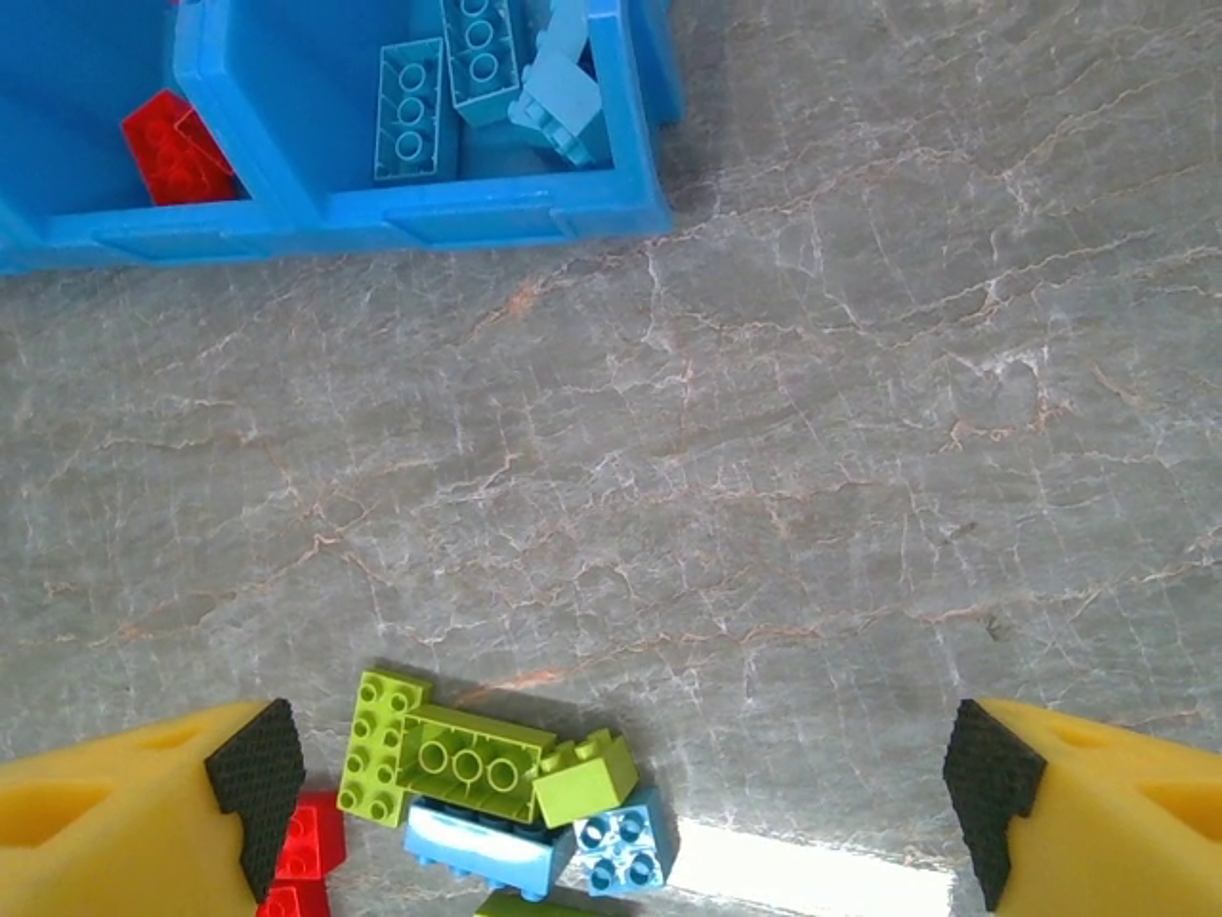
Can I get the width of the long green brick located at x=464, y=759? I need it in millimetres. Digits only.

36

Measure the width of the lime brick located at x=587, y=778 from the image. I need it in millimetres. Digits only.

27

how long is the lime brick located at x=587, y=778
I need it in millimetres. Digits only.

42

Based on this photo, what's the distance between the long green brick located at x=464, y=759 and the blue tray located at x=277, y=75? I need it in millimetres. Digits only.

281

